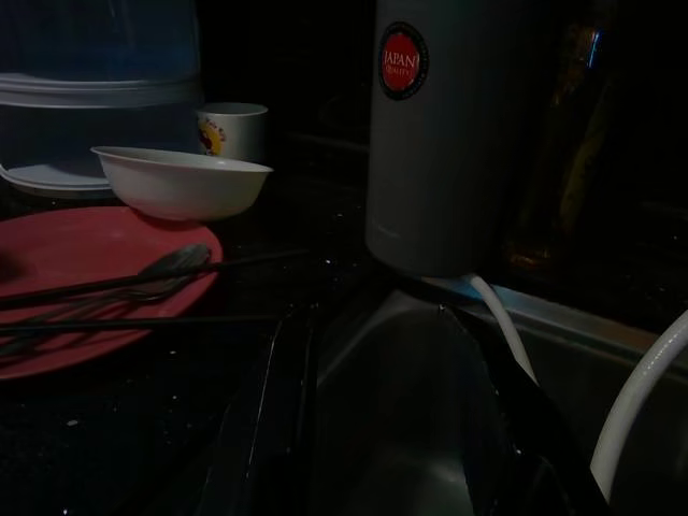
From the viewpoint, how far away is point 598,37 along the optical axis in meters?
0.285

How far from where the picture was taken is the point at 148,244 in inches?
14.55

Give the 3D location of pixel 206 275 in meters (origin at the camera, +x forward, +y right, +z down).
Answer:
(0.313, -0.100, 0.019)

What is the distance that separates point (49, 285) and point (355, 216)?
0.880 ft

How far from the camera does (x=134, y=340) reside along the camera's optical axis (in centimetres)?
24.7

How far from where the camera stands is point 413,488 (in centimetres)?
39.9

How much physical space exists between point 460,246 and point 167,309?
0.219 m

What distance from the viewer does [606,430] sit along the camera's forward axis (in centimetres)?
20.7

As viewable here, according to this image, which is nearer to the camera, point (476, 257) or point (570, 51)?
point (570, 51)

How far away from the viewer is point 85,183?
1.493ft

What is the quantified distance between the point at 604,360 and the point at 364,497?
0.230 m

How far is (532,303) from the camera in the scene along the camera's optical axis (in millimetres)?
353

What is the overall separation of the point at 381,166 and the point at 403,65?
0.077 meters

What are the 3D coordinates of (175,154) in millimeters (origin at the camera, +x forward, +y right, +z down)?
(431, -169, -95)

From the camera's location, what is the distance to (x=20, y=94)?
0.417 meters

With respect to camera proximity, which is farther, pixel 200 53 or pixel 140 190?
pixel 200 53

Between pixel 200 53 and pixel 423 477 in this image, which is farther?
pixel 200 53

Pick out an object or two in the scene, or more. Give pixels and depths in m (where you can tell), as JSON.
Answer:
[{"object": "sink", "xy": [409, 431], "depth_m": 0.400}, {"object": "clear domed cover", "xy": [98, 87]}, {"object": "spoon", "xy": [162, 263], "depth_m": 0.331}, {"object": "white tube", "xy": [512, 330], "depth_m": 0.340}, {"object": "pink plate", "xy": [91, 249], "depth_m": 0.361}, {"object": "small cup", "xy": [231, 129], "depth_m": 0.484}]
